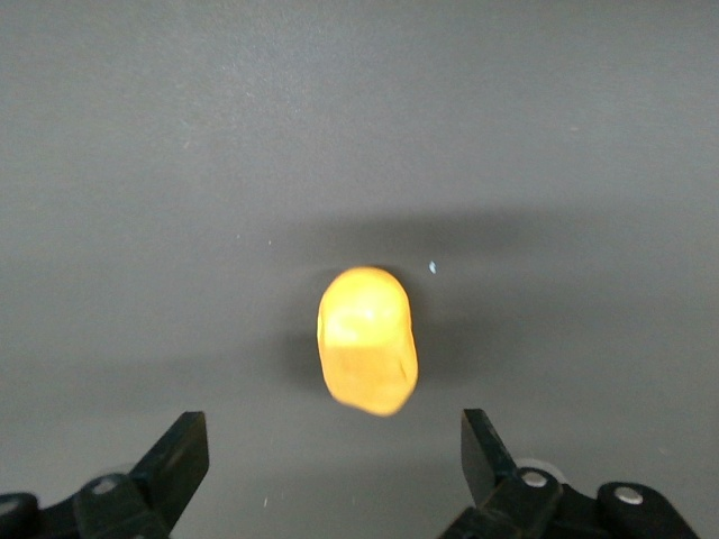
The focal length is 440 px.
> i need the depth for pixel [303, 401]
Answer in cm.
Maybe 31.0cm.
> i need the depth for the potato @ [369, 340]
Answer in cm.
Maybe 25.1cm.
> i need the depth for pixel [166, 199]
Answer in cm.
Maybe 27.0cm.
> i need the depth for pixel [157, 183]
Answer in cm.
Maybe 26.7cm.
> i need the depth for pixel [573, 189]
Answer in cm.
Maybe 27.8cm.
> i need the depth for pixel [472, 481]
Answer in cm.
Maybe 13.7cm.
